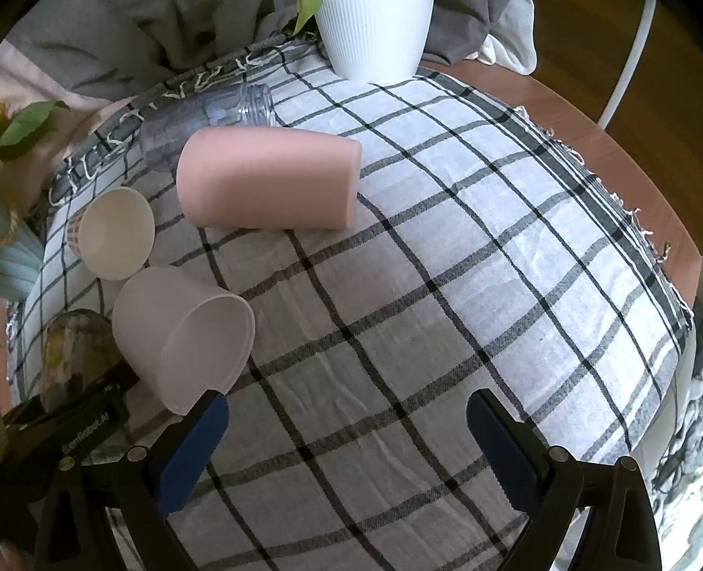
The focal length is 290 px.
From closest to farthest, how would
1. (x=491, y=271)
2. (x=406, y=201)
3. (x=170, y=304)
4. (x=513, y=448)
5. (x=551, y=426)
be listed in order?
1. (x=513, y=448)
2. (x=170, y=304)
3. (x=551, y=426)
4. (x=491, y=271)
5. (x=406, y=201)

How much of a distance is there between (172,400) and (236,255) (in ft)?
0.359

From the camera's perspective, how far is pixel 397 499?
0.403 ft

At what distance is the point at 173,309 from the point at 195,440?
59 mm

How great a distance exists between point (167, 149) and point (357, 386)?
26.2cm

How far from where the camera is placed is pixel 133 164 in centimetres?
26.6

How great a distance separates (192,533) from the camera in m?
0.113

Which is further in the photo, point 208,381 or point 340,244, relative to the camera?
point 340,244

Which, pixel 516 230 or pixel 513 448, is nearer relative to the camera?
pixel 513 448

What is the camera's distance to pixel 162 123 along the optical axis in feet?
0.628

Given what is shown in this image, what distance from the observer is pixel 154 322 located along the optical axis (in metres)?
0.105

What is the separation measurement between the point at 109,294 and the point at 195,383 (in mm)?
147

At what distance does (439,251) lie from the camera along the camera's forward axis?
0.183m

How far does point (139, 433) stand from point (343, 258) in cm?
18.7

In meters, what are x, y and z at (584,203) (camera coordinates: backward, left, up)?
(-0.197, -0.212, 0.081)

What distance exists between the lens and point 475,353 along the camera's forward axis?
0.505ft

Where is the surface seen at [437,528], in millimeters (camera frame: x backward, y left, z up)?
(-113, -48, -131)

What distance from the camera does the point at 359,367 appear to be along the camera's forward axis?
156 mm

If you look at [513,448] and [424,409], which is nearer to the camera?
[513,448]

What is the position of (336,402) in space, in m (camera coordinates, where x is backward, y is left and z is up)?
(-0.148, 0.008, -0.062)

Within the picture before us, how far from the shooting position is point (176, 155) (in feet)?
0.739

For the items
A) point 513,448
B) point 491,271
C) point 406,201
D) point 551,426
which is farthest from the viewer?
point 406,201

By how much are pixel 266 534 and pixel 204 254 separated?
19.2cm
